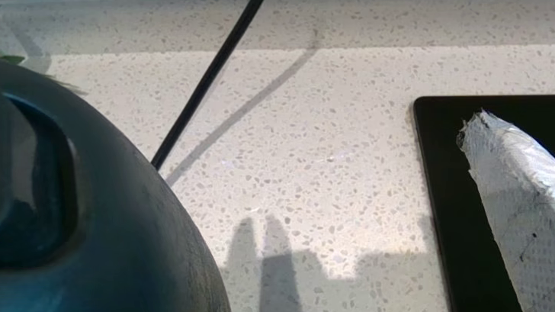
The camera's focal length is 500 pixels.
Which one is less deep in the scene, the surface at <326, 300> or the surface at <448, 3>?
the surface at <326, 300>
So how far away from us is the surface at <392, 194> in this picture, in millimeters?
343 mm
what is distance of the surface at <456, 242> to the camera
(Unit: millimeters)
316 mm
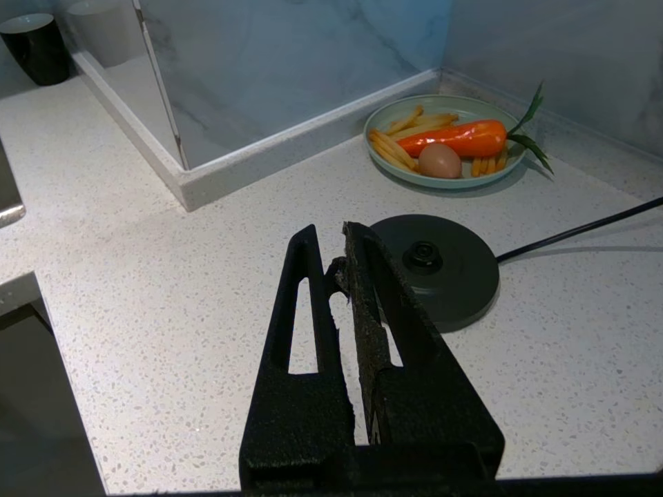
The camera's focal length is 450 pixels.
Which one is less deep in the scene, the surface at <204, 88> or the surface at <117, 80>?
the surface at <204, 88>
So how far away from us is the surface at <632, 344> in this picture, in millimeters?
377 mm
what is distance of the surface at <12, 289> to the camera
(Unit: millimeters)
453 mm
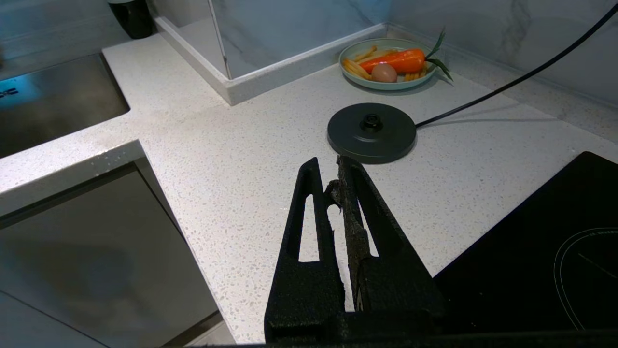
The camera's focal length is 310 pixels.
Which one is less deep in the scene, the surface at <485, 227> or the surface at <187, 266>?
the surface at <485, 227>
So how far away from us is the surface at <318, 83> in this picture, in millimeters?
628 mm
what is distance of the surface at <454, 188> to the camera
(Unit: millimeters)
417 mm
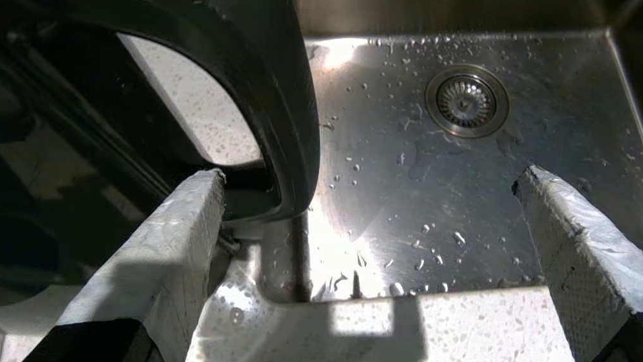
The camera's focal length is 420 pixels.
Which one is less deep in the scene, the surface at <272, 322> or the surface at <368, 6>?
the surface at <272, 322>
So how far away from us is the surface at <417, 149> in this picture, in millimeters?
552 mm
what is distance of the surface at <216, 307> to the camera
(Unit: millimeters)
260 mm
